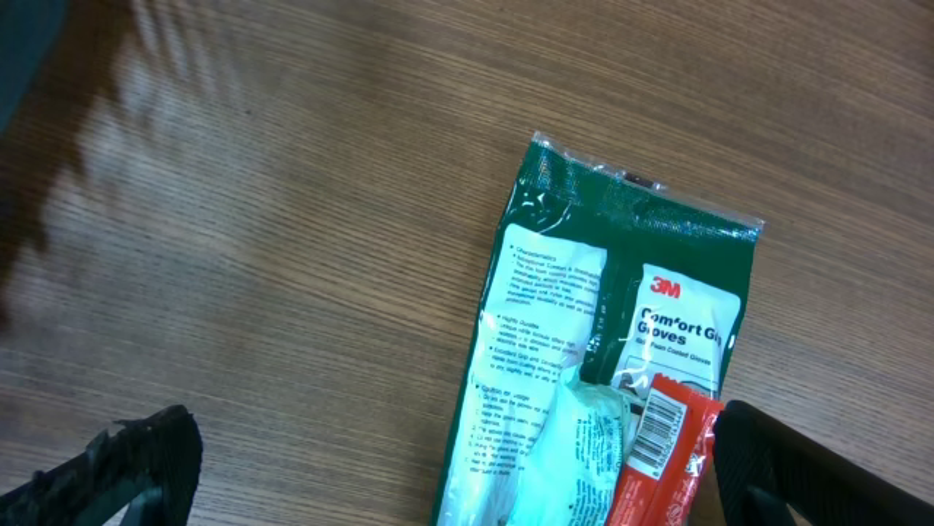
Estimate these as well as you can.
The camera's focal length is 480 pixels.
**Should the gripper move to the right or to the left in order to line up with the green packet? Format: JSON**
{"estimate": "right"}

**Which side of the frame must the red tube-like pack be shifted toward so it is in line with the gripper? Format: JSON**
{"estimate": "left"}

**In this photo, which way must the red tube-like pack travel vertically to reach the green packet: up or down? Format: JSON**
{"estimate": "up"}

